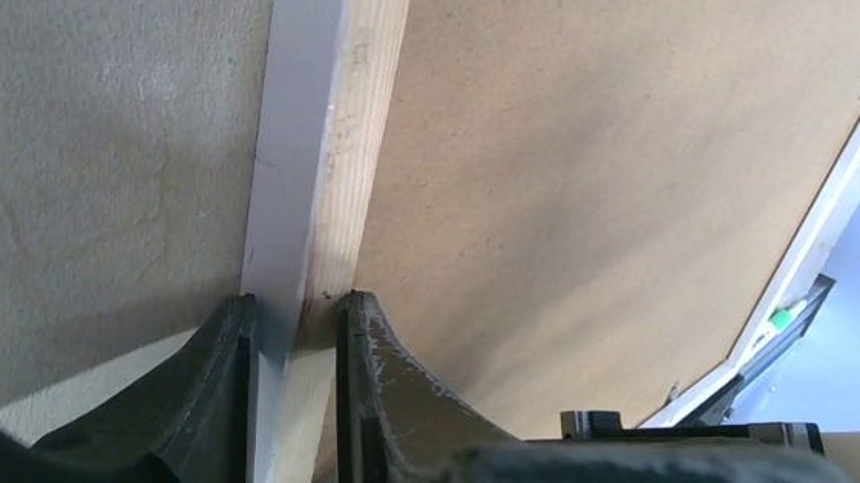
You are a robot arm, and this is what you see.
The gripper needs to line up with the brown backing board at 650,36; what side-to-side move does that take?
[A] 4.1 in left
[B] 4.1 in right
B
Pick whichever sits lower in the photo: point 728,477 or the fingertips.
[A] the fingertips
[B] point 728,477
B
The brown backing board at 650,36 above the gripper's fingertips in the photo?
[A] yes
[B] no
A
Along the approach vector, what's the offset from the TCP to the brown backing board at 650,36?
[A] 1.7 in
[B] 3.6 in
B
